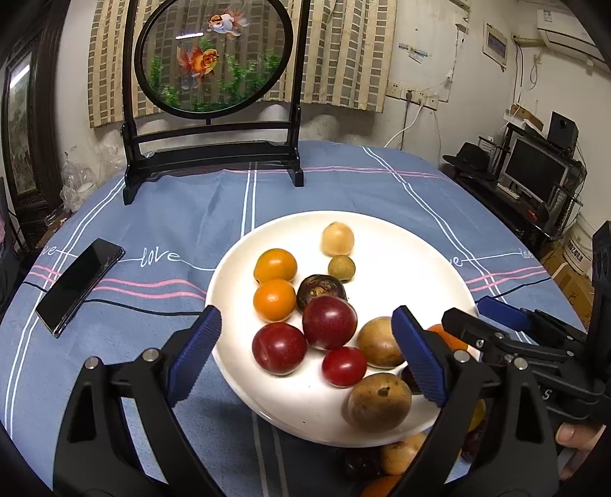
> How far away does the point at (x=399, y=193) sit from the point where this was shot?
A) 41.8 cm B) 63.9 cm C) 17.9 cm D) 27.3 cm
A
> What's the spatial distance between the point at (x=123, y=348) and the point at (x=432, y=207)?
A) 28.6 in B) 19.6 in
B
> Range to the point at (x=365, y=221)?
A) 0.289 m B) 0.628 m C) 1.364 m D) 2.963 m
A
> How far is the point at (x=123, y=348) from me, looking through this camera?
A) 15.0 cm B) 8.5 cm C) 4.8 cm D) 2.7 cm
A
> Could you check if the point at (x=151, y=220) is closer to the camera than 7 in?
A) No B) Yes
A
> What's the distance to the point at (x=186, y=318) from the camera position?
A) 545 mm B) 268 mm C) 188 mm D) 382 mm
C
